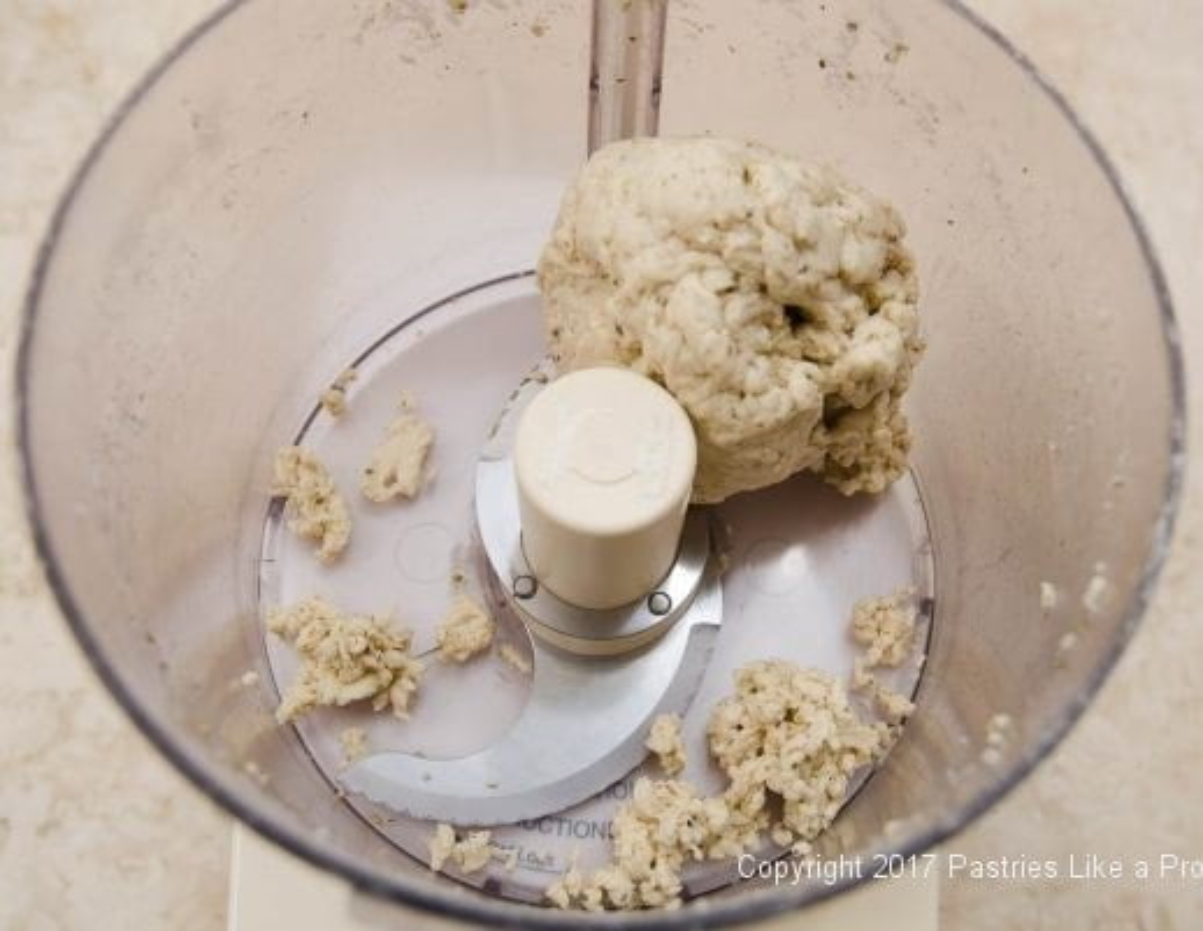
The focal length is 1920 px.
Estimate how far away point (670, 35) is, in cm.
55.2
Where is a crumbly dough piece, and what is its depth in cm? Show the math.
Location: (744, 307)
Opposite edges: (577, 182), (906, 432)
Span in the image = sqrt((906 - 577)^2 + (432 - 182)^2) = 413 px
Real span ≈ 10.4 cm
Distance = focal length * real span / span in the image = 1920 * 10.4 / 413 = 48.3 cm
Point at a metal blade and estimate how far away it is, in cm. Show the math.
Location: (558, 732)
Opposite edges: (395, 811), (721, 616)
Span in the image = sqrt((721 - 395)^2 + (811 - 616)^2) = 380 px
Real span ≈ 10.3 cm
Distance = focal length * real span / span in the image = 1920 * 10.3 / 380 = 52.0 cm
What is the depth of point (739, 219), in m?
0.469
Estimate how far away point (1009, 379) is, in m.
0.525
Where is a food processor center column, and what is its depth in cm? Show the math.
Location: (602, 486)
Opposite edges: (595, 607), (609, 370)
Span in the image = sqrt((609 - 595)^2 + (607 - 370)^2) = 237 px
Real span ≈ 5.8 cm
Distance = focal length * real span / span in the image = 1920 * 5.8 / 237 = 47.0 cm
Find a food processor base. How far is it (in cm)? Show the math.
Location: (442, 544)
Opposite edges: (265, 530), (920, 655)
Span in the image = sqrt((920 - 265)^2 + (655 - 530)^2) = 667 px
Real span ≈ 19.2 cm
Distance = focal length * real span / span in the image = 1920 * 19.2 / 667 = 55.3 cm
